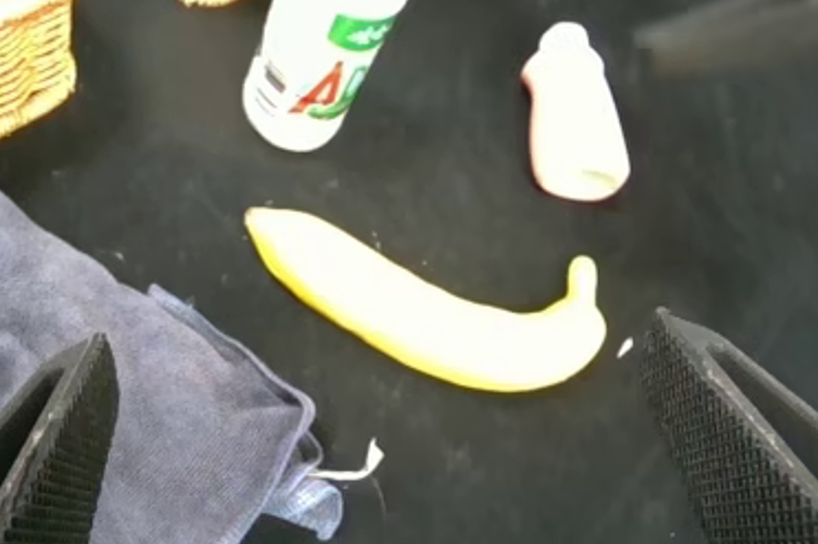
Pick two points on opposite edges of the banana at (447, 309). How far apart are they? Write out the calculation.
Physical size: about 15.6 cm
Edge pixels: (286, 284), (604, 334)
Size in the image = sqrt((604 - 286)^2 + (334 - 284)^2) = 322 px
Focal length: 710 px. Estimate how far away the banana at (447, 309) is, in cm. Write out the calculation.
Distance from the camera = focal length * physical size / size in the image = 710 * 15.6 / 322 = 34.4 cm
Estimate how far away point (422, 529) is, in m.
0.302
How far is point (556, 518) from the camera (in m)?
0.325
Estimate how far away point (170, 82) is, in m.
0.359
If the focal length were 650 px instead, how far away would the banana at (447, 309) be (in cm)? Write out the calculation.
Distance from the camera = focal length * physical size / size in the image = 650 * 15.6 / 322 = 31.5 cm
